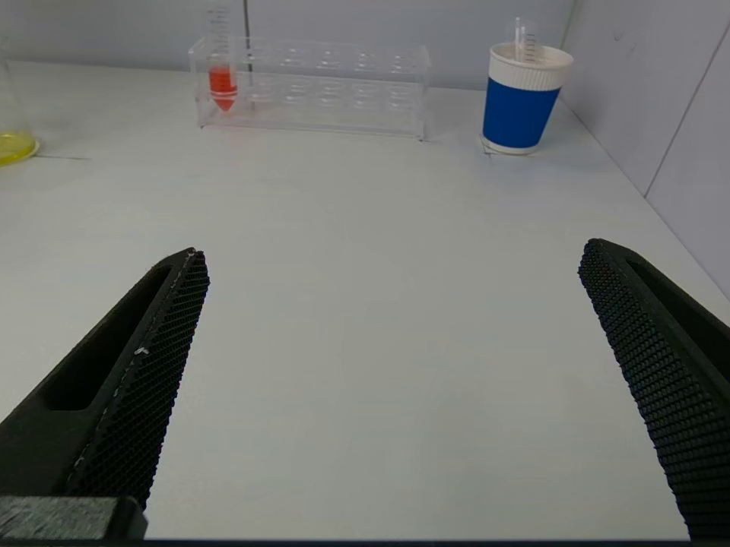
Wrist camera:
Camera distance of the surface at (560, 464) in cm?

approx. 23.7 cm

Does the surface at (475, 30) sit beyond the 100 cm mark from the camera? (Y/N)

N

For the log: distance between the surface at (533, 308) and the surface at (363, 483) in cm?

approx. 16.8 cm

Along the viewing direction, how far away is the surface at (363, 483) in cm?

approx. 22.3 cm

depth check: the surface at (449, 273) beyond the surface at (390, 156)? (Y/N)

N

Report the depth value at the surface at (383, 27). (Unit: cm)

approx. 63.2 cm

